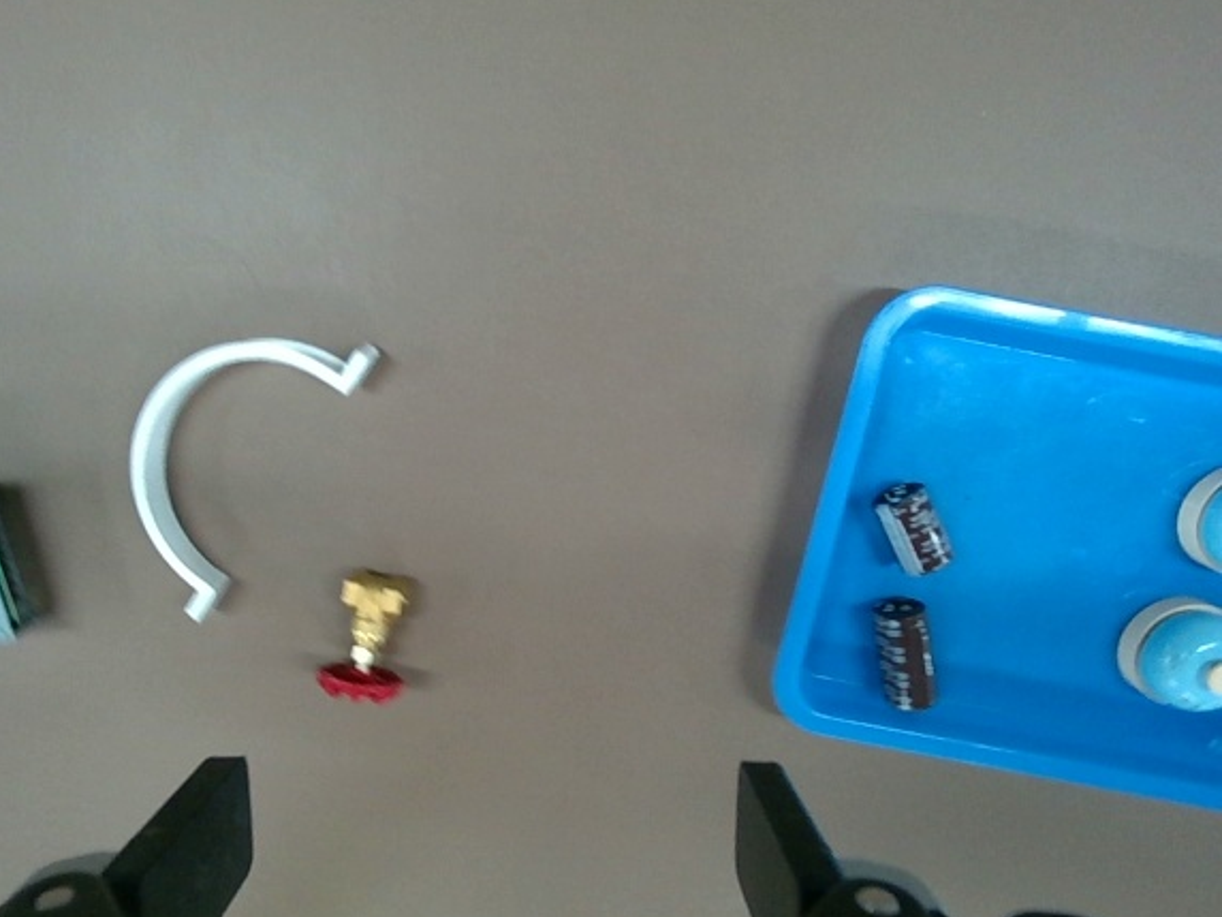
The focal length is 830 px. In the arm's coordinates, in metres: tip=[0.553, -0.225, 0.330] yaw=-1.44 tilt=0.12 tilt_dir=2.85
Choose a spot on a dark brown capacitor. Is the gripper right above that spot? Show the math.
Dark brown capacitor: pixel (902, 616)
Spot straight below the gripper: (556, 483)
Offset right in the picture ≈ 0.199 m
Offset up in the picture ≈ -0.074 m
Picture right, in the arm's axes = (cos(yaw), sin(yaw)) = (cos(-1.44), sin(-1.44)) = (0.130, -0.991)
Picture up, in the arm's axes = (-sin(yaw), cos(yaw)) = (0.991, 0.130)
Move = offset right · picture right + offset up · picture up = 0.199 · (0.130, -0.991) + (-0.074) · (0.991, 0.130) = (-0.047, -0.207) m
Goal = tip + move = (0.553, -0.225) + (-0.047, -0.207) = (0.506, -0.432) m
Length of the move = √((-0.047)² + (-0.207)²) = 0.212 m
Lined up (within 0.02 m)? 0.212 ≥ 0.02, so no
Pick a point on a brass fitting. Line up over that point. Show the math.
Brass fitting: pixel (379, 599)
Spot straight below the gripper: (556, 483)
Offset right in the picture ≈ -0.105 m
Offset up in the picture ≈ -0.065 m
Picture right, in the arm's axes = (cos(yaw), sin(yaw)) = (cos(-1.44), sin(-1.44)) = (0.130, -0.991)
Picture up, in the arm's axes = (-sin(yaw), cos(yaw)) = (0.991, 0.130)
Move = offset right · picture right + offset up · picture up = -0.105 · (0.130, -0.991) + (-0.065) · (0.991, 0.130) = (-0.078, 0.096) m
Goal = tip + move = (0.553, -0.225) + (-0.078, 0.096) = (0.475, -0.129) m
Length of the move = √((-0.078)² + 0.096²) = 0.124 m
Lined up already (within 0.02 m)? 0.124 ≥ 0.02, so no
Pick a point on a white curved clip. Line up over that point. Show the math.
White curved clip: pixel (169, 396)
Spot straight below the gripper: (556, 483)
Offset right in the picture ≈ -0.222 m
Offset up in the picture ≈ 0.056 m
Picture right, in the arm's axes = (cos(yaw), sin(yaw)) = (cos(-1.44), sin(-1.44)) = (0.130, -0.991)
Picture up, in the arm's axes = (-sin(yaw), cos(yaw)) = (0.991, 0.130)
Move = offset right · picture right + offset up · picture up = -0.222 · (0.130, -0.991) + 0.056 · (0.991, 0.130) = (0.027, 0.227) m
Goal = tip + move = (0.553, -0.225) + (0.027, 0.227) = (0.580, 0.002) m
Length of the move = √(0.027² + 0.227²) = 0.229 m
Lined up already (within 0.02 m)? 0.229 ≥ 0.02, so no
